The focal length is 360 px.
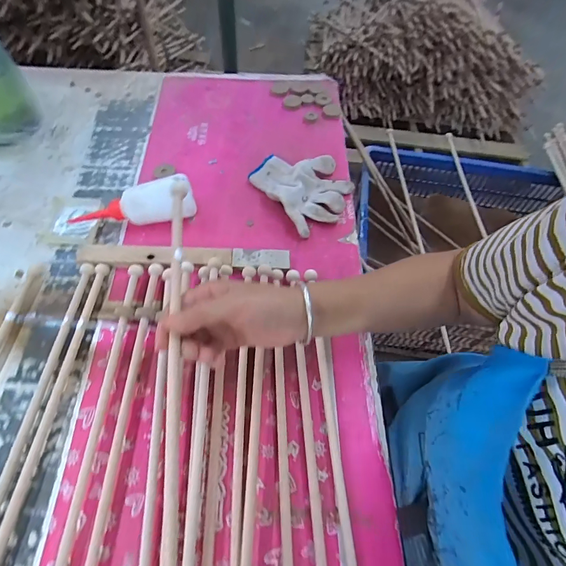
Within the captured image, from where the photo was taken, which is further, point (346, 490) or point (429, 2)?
point (429, 2)

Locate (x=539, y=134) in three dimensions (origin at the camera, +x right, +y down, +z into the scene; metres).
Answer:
(1.113, -0.644, 1.571)

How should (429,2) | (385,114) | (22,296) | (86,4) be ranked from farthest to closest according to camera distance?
(385,114) → (429,2) → (86,4) → (22,296)

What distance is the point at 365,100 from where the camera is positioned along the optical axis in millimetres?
1438

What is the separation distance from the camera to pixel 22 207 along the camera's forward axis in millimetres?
562

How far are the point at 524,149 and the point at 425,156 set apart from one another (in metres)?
0.873

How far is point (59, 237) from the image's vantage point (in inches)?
20.48

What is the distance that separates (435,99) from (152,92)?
113.0cm

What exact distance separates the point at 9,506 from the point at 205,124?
0.613 metres

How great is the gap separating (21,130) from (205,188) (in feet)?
0.998

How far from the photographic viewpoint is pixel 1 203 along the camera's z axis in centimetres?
57.4

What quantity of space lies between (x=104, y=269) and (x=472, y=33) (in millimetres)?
1533

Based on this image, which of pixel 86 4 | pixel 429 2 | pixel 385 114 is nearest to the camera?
pixel 86 4

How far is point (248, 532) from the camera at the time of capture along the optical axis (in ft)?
1.192

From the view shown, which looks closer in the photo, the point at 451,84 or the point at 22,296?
the point at 22,296

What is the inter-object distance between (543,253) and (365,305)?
0.520 ft

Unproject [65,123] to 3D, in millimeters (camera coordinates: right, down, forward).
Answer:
(-389, -287, 649)

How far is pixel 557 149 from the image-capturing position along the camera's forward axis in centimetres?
99.3

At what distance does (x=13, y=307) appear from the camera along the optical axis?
1.545 feet

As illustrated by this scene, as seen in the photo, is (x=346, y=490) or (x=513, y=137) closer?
(x=346, y=490)

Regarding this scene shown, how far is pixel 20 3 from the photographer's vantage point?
987mm

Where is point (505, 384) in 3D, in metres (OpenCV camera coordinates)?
(0.154, 0.071, 0.252)

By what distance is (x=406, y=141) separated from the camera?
142.9 centimetres
